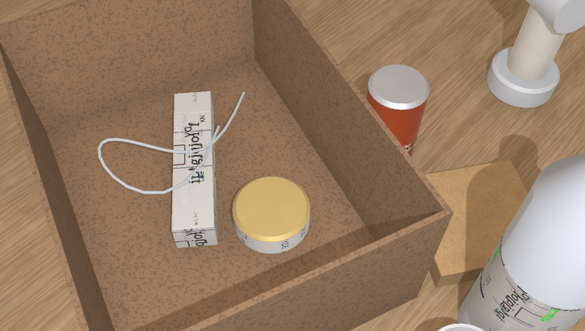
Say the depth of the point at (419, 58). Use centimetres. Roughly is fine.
Depth: 84 centimeters.
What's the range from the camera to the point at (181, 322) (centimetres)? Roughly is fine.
Around 61 centimeters.
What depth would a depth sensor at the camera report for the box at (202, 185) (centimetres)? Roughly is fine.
Looks like 66 centimeters.
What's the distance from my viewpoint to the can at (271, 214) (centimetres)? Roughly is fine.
It's 64 centimeters away.
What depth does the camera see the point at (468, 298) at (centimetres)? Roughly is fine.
Maybe 58 centimeters.
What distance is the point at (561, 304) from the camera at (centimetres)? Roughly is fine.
About 45 centimeters.
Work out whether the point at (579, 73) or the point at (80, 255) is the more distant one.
The point at (579, 73).
